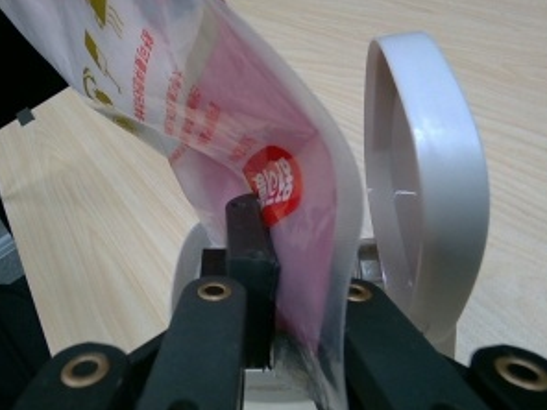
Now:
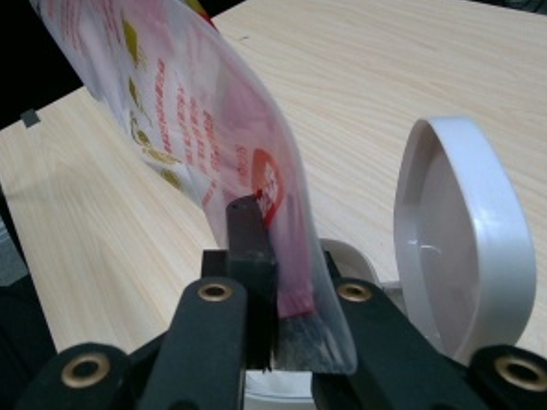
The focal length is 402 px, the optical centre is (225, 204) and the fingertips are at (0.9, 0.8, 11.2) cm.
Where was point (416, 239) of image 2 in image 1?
[391, 187]
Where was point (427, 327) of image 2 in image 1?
[402, 279]
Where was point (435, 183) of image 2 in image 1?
[400, 121]
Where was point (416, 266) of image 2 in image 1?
[392, 218]
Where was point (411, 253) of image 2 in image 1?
[386, 205]
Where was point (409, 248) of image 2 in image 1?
[383, 199]
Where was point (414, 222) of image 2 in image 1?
[387, 170]
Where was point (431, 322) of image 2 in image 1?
[406, 271]
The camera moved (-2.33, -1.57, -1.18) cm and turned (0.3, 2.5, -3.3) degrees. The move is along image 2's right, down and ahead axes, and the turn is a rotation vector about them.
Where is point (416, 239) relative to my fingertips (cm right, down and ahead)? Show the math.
Same point in image 1: (391, 187)
Lens distortion: small
With the camera's turn undone = (391, 187) rotated by (-0.3, -2.5, 3.3) degrees = (371, 198)
Shift in x = 371 - 416 = -45 px
Pixels from centre = 371 - 225 = 146 px
Depth = (focal length * move right - pixels from centre * move ahead) / shift = (402 * (-2.33) - 146 * (-1.18)) / (-45) = (-936.66 - (-172.28)) / (-45) = -764.38 / (-45) = 17.0 cm
Right of the camera = (x - centre x) * depth / focal length = (416 - 225) * 17.0 / 402 = 8.1 cm
Down from the camera = (y - centre y) * depth / focal length = (239 - 204) * 17.0 / 402 = 1.5 cm
From the fingertips = (right, down, depth) - fingertips = (8.1, 1.5, 17.0) - (0.9, 0.8, 11.2) = (7.2, 0.7, 5.8) cm
Would closing now pinch that exact spot? no
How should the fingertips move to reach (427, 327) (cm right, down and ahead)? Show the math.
Same point in image 1: (402, 279)
Lens distortion: small
With the camera's turn undone = (402, 279) rotated by (-0.3, -2.5, 3.3) degrees = (377, 289)
Shift in x = 377 - 427 = -50 px
Pixels from centre = 377 - 225 = 152 px
Depth = (focal length * move right - pixels from centre * move ahead) / shift = (402 * (-2.33) - 152 * (-1.18)) / (-50) = (-936.66 - (-179.36)) / (-50) = -757.3 / (-50) = 15.1 cm
Right of the camera = (x - centre x) * depth / focal length = (427 - 225) * 15.1 / 402 = 7.6 cm
Down from the camera = (y - centre y) * depth / focal length = (327 - 204) * 15.1 / 402 = 4.6 cm
From the fingertips = (right, down, depth) - fingertips = (7.6, 4.6, 15.1) - (0.9, 0.8, 11.2) = (6.7, 3.8, 3.9) cm
Would closing now pinch that exact spot? no
